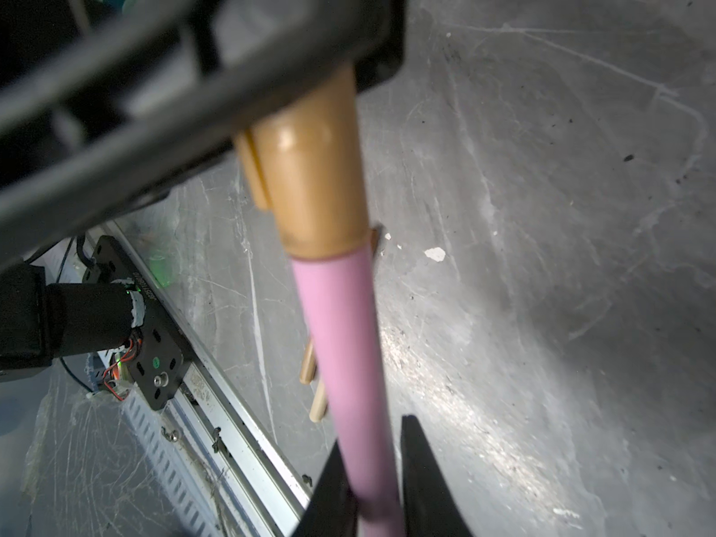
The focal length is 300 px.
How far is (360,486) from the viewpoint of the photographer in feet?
0.214

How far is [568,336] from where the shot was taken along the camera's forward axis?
0.513 ft

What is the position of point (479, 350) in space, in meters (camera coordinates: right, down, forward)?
(0.074, 0.046, 0.178)

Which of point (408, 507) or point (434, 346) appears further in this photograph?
point (434, 346)

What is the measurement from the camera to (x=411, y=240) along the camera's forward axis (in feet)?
0.660

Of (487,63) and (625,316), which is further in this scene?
(487,63)

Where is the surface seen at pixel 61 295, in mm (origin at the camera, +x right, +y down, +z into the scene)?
(-258, 22, 285)

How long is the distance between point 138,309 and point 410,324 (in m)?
0.281

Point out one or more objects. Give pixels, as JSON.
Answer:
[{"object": "pink barrel", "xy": [338, 334]}]

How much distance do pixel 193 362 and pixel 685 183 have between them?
37.7 cm

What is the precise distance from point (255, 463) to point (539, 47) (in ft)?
1.130

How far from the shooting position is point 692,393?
5.18 inches

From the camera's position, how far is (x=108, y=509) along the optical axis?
34.6 centimetres

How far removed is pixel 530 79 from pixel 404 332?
16.4 centimetres

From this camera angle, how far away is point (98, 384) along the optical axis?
36.5 cm

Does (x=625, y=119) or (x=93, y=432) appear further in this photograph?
(x=93, y=432)

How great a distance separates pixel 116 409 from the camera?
0.351 m

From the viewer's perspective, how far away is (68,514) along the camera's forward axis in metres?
0.385
